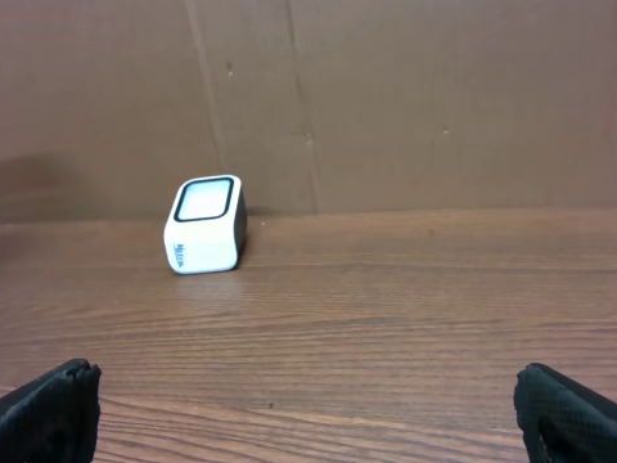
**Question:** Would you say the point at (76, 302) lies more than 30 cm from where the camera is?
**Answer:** Yes.

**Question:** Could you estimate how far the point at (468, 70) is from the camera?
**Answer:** ~52.1 cm.

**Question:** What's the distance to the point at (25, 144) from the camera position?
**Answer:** ~74.1 cm.

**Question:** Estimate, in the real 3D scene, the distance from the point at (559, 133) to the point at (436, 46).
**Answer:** ~19.4 cm.

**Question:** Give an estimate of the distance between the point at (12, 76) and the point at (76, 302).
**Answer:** ~43.6 cm.

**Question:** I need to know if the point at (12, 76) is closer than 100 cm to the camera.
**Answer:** Yes.

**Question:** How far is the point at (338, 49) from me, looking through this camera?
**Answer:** ~54.7 cm.

